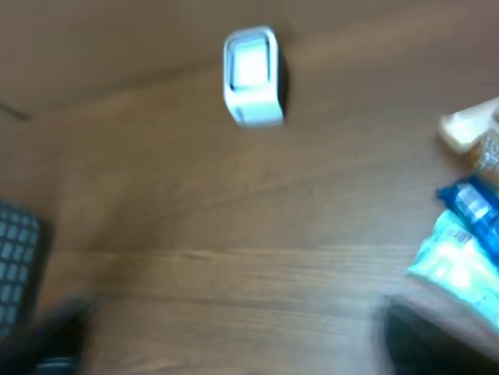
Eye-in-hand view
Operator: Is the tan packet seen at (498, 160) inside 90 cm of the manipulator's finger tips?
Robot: yep
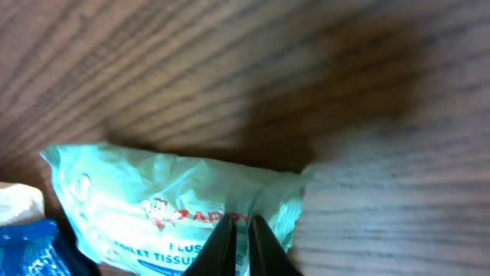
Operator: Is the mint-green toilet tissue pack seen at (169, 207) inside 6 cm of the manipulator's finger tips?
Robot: yep
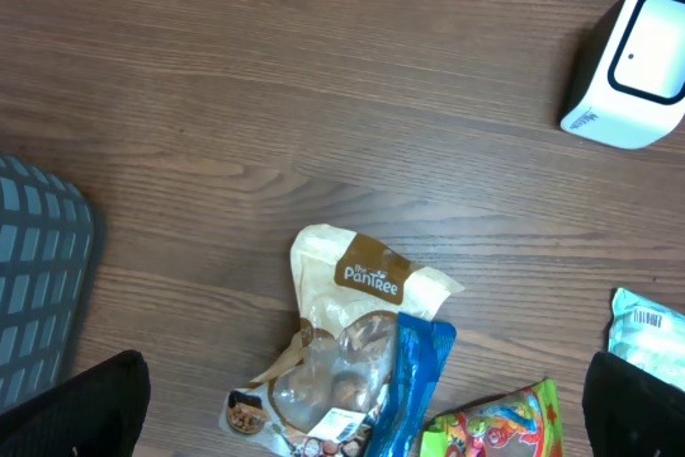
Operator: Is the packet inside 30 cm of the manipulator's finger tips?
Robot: nope
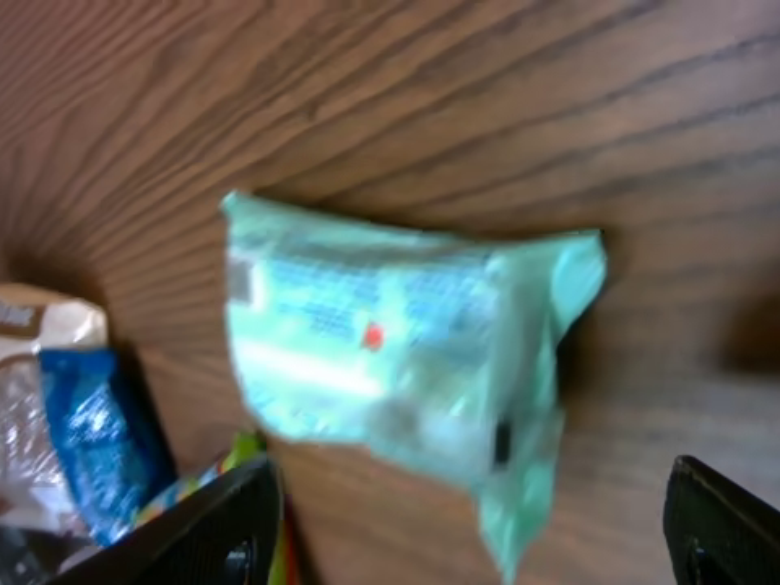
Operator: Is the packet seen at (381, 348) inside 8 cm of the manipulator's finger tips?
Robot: yep
